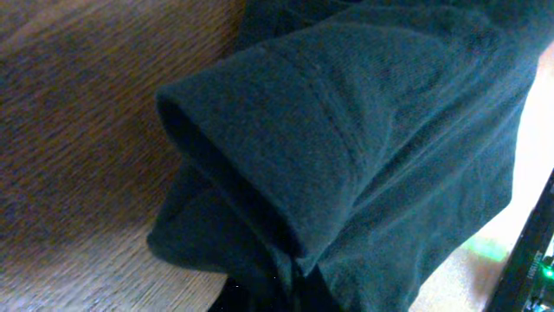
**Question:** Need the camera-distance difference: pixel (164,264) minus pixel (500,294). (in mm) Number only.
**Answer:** -283

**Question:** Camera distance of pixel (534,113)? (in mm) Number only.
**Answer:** 315

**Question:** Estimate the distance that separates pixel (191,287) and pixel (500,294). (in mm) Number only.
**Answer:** 453

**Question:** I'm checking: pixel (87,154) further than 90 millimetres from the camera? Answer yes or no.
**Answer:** no

